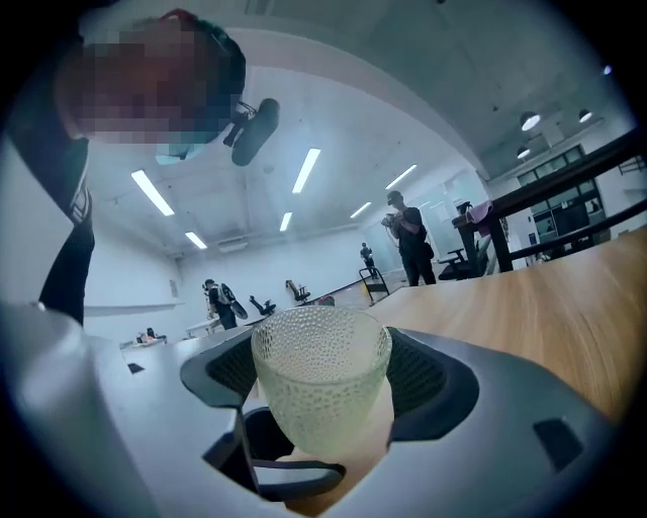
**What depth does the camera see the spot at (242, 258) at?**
around 529 centimetres

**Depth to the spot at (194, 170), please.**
around 212 centimetres

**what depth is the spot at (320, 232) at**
around 635 centimetres

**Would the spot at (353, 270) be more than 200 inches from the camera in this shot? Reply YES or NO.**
YES

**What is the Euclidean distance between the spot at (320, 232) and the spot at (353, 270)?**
around 214 centimetres

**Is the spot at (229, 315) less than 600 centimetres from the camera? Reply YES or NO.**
YES

